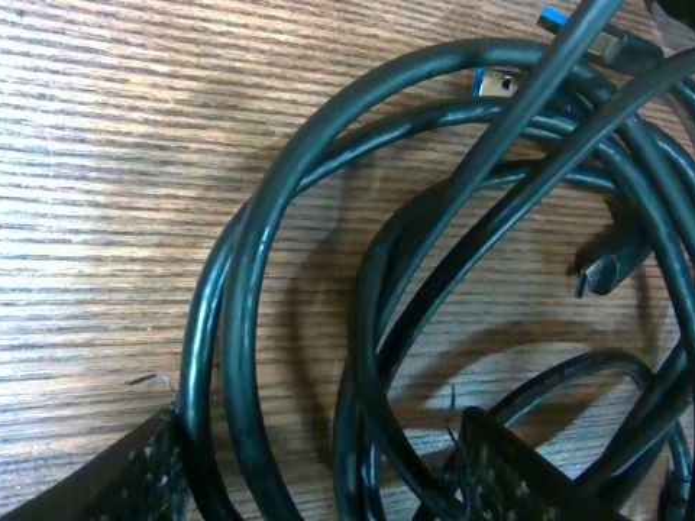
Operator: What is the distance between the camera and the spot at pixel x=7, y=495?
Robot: 0.085 m
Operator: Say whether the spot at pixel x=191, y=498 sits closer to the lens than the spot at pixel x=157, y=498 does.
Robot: No
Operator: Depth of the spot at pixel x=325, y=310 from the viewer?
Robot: 0.105 m
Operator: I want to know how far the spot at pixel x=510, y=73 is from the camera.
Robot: 0.106 m
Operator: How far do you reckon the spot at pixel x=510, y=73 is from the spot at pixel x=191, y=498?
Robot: 0.116 m
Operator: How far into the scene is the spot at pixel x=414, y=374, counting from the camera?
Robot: 0.117 m
